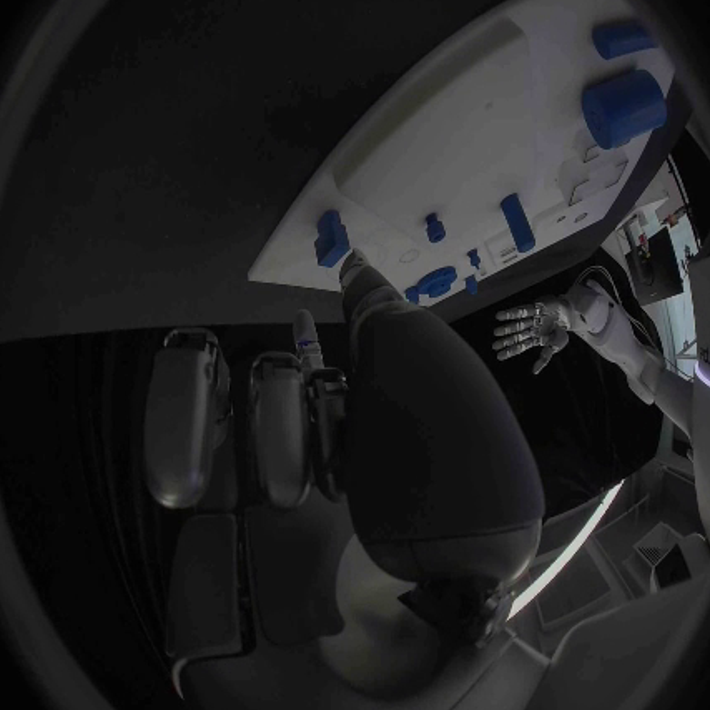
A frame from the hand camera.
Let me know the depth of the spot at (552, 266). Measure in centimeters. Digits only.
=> 44.9
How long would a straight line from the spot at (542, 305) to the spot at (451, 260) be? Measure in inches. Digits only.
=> 12.1
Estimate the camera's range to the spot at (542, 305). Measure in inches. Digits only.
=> 15.0
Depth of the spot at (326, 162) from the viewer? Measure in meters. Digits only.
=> 0.104
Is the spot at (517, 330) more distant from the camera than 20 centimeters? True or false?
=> True.
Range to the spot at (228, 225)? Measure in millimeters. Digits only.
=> 124
